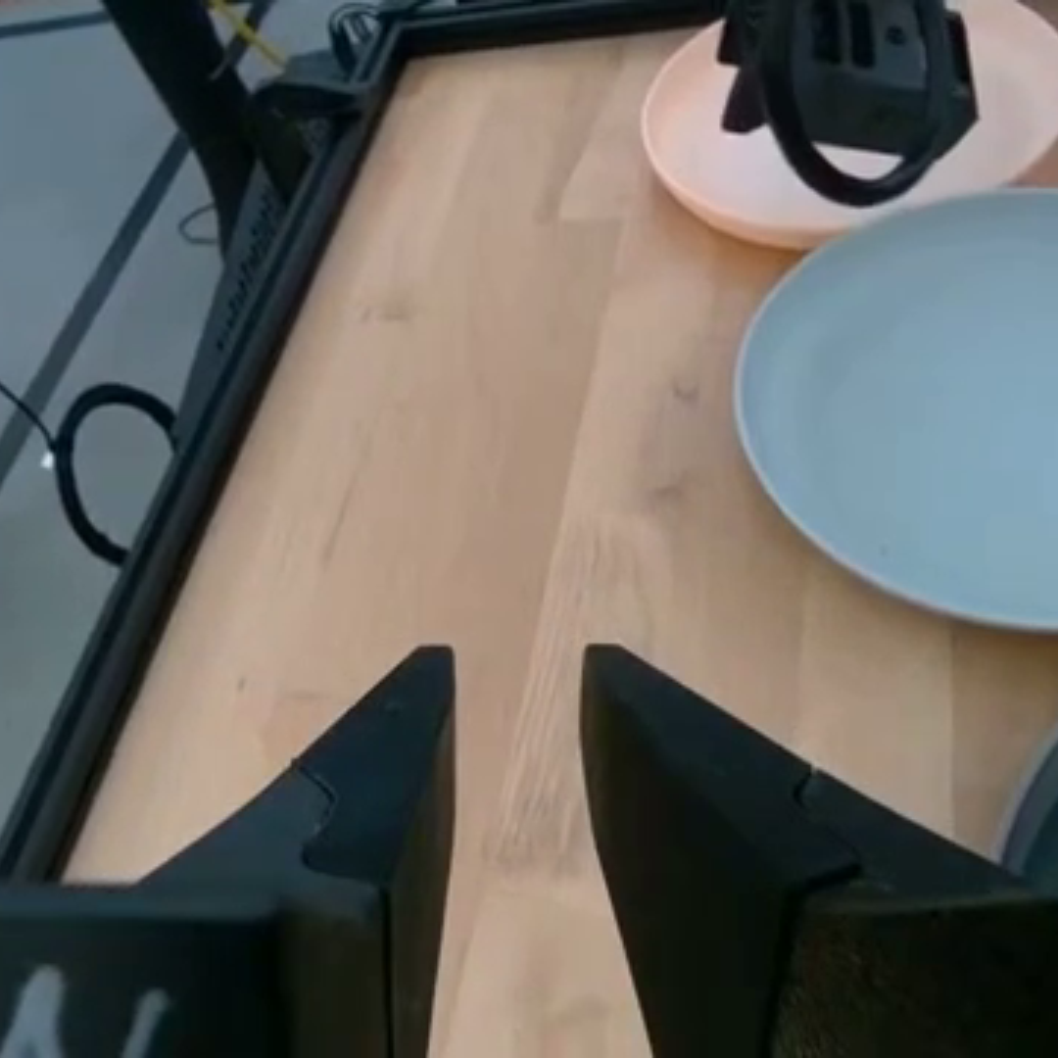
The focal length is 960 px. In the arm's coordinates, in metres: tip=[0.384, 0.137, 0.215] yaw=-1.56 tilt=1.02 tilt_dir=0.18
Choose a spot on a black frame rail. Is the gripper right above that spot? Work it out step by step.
Black frame rail: at (57, 794)
Spot straight below the gripper: (667, 1036)
Offset right in the image ≈ -0.212 m
Offset up in the image ≈ 0.089 m
Image right, in the arm's axes = (cos(yaw), sin(yaw)) = (cos(-1.56), sin(-1.56)) = (0.011, -1.000)
Image up, in the arm's axes = (-sin(yaw), cos(yaw)) = (1.000, 0.011)
Move = offset right × image right + offset up × image up = -0.212 × (0.011, -1.000) + 0.089 × (1.000, 0.011) = (0.087, 0.213) m
Target = tip + move = (0.384, 0.137) + (0.087, 0.213) = (0.471, 0.350) m
Distance to move = √(0.087² + 0.213²) = 0.230 m
Lined up (within 0.02 m)? 0.230 ≥ 0.02, so no
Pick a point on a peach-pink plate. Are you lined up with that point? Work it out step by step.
Peach-pink plate: at (724, 171)
Spot straight below the gripper: (667, 1036)
Offset right in the image ≈ 0.084 m
Offset up in the image ≈ 0.370 m
Image right, in the arm's axes = (cos(yaw), sin(yaw)) = (cos(-1.56), sin(-1.56)) = (0.011, -1.000)
Image up, in the arm's axes = (-sin(yaw), cos(yaw)) = (1.000, 0.011)
Move = offset right × image right + offset up × image up = 0.084 × (0.011, -1.000) + 0.370 × (1.000, 0.011) = (0.371, -0.080) m
Target = tip + move = (0.384, 0.137) + (0.371, -0.080) = (0.755, 0.057) m
Distance to move = √(0.371² + (-0.080)²) = 0.380 m
Lined up (within 0.02 m)? 0.380 ≥ 0.02, so no
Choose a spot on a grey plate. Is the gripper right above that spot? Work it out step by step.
Grey plate: at (1050, 380)
Spot straight below the gripper: (667, 1036)
Offset right in the image ≈ 0.174 m
Offset up in the image ≈ 0.211 m
Image right, in the arm's axes = (cos(yaw), sin(yaw)) = (cos(-1.56), sin(-1.56)) = (0.011, -1.000)
Image up, in the arm's axes = (-sin(yaw), cos(yaw)) = (1.000, 0.011)
Move = offset right × image right + offset up × image up = 0.174 × (0.011, -1.000) + 0.211 × (1.000, 0.011) = (0.213, -0.172) m
Target = tip + move = (0.384, 0.137) + (0.213, -0.172) = (0.597, -0.035) m
Distance to move = √(0.213² + (-0.172)²) = 0.274 m
Lined up (within 0.02 m)? 0.274 ≥ 0.02, so no
